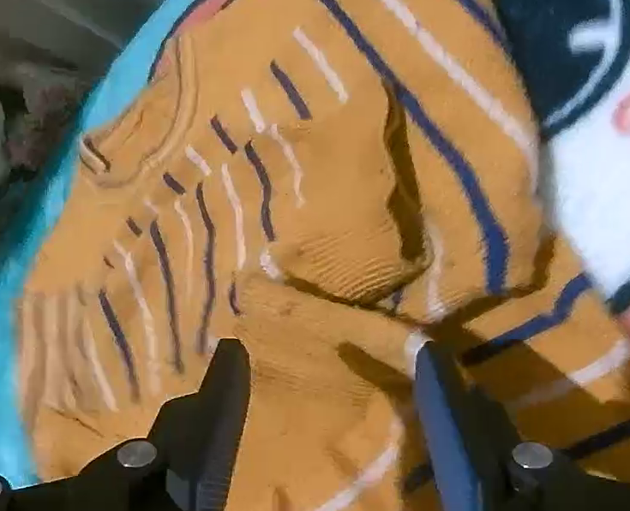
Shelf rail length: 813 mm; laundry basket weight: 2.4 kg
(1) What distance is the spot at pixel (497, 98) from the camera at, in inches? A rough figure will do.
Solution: Around 6 inches.
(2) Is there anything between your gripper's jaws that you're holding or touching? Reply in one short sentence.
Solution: The open jaws are over some fabric, but it isn't clear whether they're touching it.
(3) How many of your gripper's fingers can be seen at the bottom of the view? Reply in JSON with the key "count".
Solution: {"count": 2}
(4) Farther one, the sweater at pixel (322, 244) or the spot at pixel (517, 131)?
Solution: The sweater at pixel (322, 244), by depth.
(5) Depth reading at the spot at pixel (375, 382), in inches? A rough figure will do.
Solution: About 7 inches from the camera.
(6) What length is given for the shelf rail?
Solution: 813 mm
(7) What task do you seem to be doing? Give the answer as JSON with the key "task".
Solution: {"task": "handling a garment, perhaps to fold or pick it up"}
